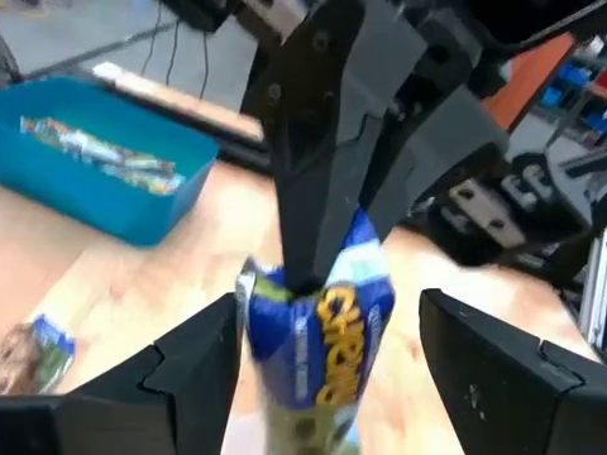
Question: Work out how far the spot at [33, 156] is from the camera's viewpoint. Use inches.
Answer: approx. 12.6 in

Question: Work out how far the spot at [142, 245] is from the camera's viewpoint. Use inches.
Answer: approx. 14.1 in

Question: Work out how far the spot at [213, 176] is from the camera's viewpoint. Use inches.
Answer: approx. 19.6 in

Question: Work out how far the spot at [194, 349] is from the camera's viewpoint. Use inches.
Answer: approx. 2.8 in

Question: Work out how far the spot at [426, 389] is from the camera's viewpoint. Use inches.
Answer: approx. 13.8 in

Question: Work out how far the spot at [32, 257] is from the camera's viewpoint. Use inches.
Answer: approx. 12.1 in

